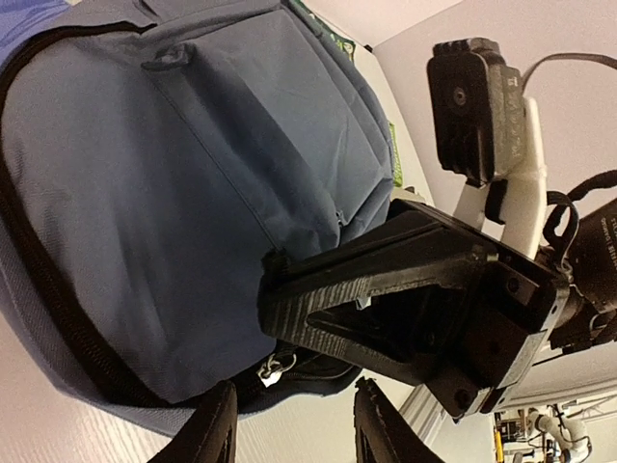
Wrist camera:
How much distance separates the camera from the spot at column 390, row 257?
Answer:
11.4 centimetres
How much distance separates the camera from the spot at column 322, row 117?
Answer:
32.4 centimetres
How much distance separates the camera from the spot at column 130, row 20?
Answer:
20.3 centimetres
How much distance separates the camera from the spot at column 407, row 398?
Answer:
40.9 centimetres
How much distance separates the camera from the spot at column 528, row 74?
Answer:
59.7 centimetres
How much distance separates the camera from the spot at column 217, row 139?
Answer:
25.6 centimetres
